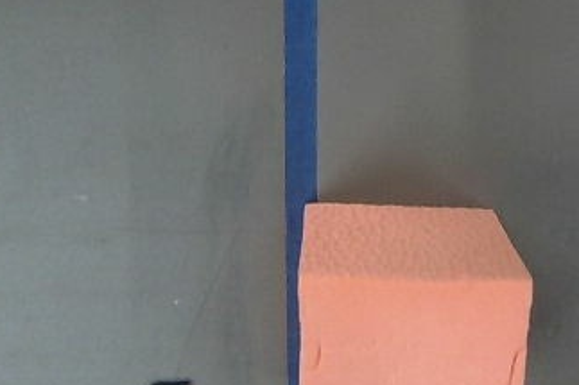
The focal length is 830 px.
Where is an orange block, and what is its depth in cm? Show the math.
Position in the image: (416, 294)
Edge pixels: (301, 354), (524, 360)
Span in pixels = √((524 − 301)² + (360 − 354)²) = 223 px
Real span ≈ 5.5 cm
Distance from the camera = focal length × real span ÷ span in pixels = 830 × 5.5 ÷ 223 = 20.5 cm
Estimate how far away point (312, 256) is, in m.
0.216
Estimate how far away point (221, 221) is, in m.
0.262
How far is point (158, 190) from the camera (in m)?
0.259
